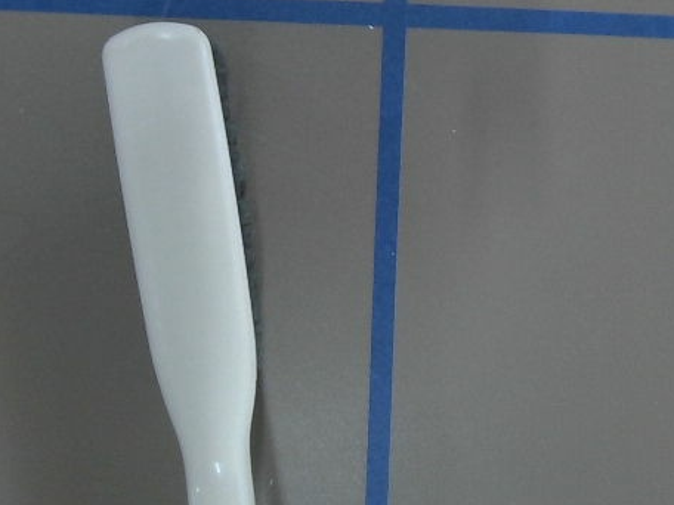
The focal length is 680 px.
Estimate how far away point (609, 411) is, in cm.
31.5
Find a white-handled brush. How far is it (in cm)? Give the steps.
Location: (188, 256)
Edge pixels: (142, 310), (248, 293)
Size in pixels = √((248 - 142)² + (310 - 293)²) = 107 px
Actual size ≈ 4.3 cm
Depth = focal length · actual size / size in pixels = 680 · 4.3 / 107 = 27.3 cm
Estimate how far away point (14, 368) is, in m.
0.29
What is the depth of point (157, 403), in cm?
30.3
